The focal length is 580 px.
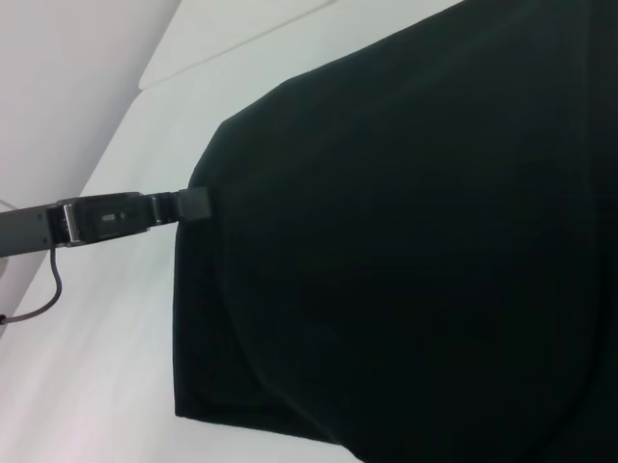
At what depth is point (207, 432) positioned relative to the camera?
338 millimetres

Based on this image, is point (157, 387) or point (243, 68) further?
point (243, 68)

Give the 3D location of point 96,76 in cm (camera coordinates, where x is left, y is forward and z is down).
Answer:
(31.8, 85.9, -23.0)

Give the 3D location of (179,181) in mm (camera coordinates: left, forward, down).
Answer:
(128, 554, -50)

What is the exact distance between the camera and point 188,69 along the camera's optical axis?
2.332 ft

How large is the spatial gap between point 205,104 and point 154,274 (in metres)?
0.21

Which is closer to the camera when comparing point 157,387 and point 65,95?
point 157,387

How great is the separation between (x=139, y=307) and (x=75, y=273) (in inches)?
7.50

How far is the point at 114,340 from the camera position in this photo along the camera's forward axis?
18.93 inches

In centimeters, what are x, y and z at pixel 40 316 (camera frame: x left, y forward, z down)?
(29.7, 64.0, 8.9)

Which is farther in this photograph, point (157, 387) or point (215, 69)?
point (215, 69)

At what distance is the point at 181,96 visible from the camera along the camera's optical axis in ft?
2.23

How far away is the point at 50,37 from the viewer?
0.81 m

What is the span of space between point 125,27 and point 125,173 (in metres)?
0.32

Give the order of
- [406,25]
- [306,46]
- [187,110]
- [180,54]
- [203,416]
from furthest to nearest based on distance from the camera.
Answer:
[180,54] > [187,110] > [306,46] > [406,25] > [203,416]

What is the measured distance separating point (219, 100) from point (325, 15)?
14.1cm

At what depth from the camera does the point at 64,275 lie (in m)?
0.65

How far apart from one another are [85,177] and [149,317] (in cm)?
47.5

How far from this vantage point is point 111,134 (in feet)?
2.88

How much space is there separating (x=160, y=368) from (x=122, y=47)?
2.067ft

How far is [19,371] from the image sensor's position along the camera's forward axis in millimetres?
600

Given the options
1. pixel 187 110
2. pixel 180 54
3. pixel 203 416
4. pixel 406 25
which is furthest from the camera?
pixel 180 54

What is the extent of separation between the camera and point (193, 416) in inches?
13.80
